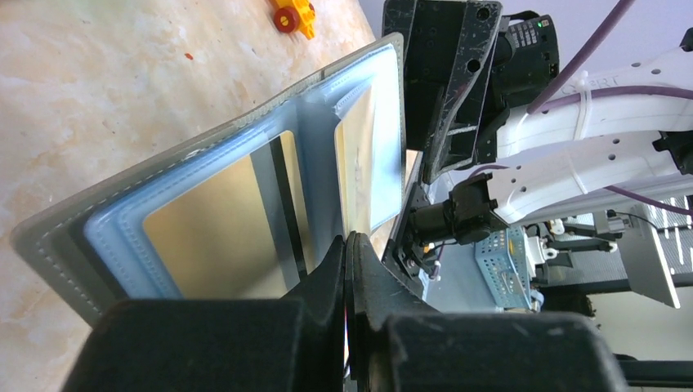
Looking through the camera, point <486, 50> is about 8.1 inches away.
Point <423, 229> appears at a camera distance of 22.2 inches.
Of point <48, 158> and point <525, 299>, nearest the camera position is point <48, 158>.
